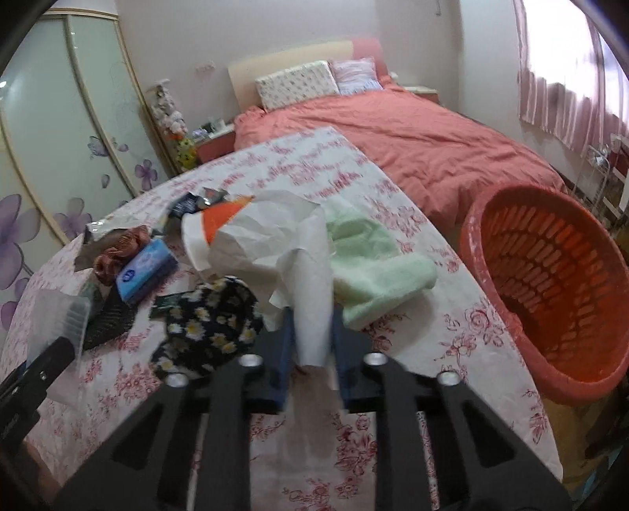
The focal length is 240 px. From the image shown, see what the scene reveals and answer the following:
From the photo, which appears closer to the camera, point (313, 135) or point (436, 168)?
point (313, 135)

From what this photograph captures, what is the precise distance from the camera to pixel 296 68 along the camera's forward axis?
1.639 metres

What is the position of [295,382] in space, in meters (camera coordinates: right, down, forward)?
(-0.010, 0.075, 0.130)

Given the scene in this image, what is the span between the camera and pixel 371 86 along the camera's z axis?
1.734m

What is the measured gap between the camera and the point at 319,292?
4.34 inches

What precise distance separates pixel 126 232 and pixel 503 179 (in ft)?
3.251

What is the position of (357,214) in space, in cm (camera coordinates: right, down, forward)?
(3.7, -3.6, 19.7)

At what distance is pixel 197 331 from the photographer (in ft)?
0.343

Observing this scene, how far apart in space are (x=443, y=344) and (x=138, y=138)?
2.372 metres

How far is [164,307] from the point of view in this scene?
0.180 m

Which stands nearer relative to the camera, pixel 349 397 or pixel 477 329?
pixel 349 397

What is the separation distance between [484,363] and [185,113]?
8.590 ft

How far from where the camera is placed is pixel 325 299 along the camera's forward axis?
11.0 cm

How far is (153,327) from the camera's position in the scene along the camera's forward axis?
17.5cm

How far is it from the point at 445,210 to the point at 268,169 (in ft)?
1.640

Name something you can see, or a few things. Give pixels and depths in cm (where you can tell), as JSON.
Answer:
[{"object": "white crumpled paper", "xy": [283, 244]}, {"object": "bed", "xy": [413, 130], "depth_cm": 99.8}, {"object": "green cloth", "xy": [374, 267], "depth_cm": 15.6}, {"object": "floral scrunchie", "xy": [212, 322], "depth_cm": 11.0}]

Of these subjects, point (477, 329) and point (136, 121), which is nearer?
point (477, 329)

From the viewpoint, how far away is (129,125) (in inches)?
53.42
